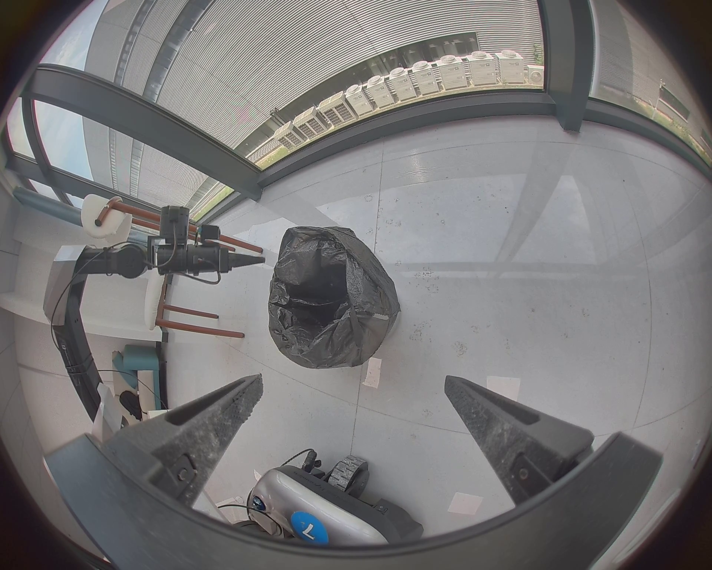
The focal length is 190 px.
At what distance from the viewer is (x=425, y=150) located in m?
0.521

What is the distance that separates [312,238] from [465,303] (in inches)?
14.40

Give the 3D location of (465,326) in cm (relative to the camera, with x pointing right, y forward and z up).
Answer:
(25.6, 40.1, -9.3)

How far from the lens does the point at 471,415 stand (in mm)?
66

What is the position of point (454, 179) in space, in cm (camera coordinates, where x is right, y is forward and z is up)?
(28.0, 46.2, 30.1)

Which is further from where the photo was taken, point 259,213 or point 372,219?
point 259,213

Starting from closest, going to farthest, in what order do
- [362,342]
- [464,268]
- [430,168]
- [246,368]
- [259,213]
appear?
[362,342] → [464,268] → [430,168] → [246,368] → [259,213]

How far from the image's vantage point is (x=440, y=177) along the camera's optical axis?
1.588ft

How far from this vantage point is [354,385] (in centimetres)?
51.3

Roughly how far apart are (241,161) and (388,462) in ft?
4.784

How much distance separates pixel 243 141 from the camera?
742mm

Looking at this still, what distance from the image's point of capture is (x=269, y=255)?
2.751 feet

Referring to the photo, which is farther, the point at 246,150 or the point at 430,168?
the point at 246,150

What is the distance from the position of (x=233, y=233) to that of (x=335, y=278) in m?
1.128

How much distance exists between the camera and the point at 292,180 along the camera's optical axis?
861 millimetres

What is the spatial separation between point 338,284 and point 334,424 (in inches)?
18.11

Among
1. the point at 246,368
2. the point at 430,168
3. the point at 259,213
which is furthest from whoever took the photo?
the point at 259,213

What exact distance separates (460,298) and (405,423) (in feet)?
1.133

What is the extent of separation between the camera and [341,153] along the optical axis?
71.7 centimetres

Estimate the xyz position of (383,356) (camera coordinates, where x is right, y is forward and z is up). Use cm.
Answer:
(7.7, 49.0, -18.7)

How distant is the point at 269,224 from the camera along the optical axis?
88.6 cm

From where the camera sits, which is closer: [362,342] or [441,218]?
[362,342]

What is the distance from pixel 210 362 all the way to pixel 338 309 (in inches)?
46.91
